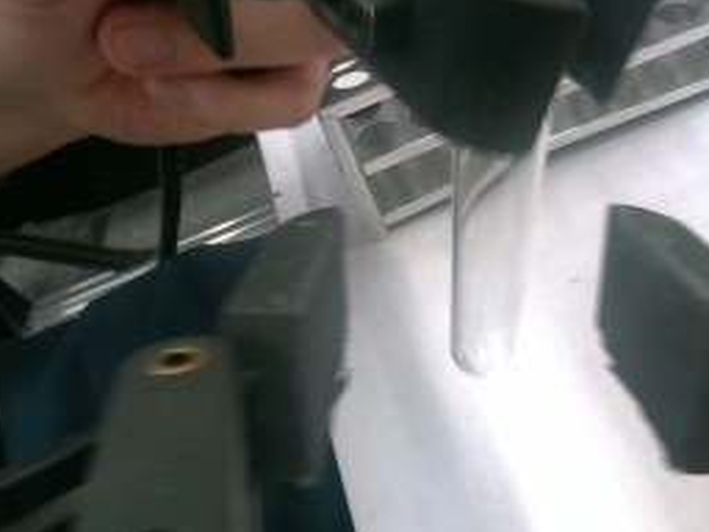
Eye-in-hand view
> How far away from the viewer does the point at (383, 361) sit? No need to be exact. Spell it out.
Two hundred twenty-nine millimetres
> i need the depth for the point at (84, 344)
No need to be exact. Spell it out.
Three hundred thirty-six millimetres
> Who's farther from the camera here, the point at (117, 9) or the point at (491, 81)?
The point at (117, 9)
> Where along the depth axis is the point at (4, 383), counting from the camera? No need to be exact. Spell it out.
Three hundred thirty-six millimetres
